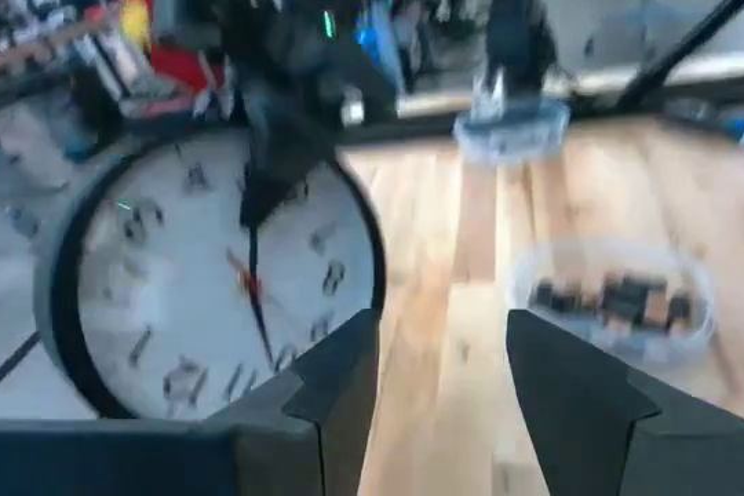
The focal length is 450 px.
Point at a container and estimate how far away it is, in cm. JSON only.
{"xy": [568, 259], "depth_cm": 43.5}
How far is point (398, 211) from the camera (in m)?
0.563
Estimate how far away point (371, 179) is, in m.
0.638
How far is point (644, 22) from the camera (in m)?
2.765
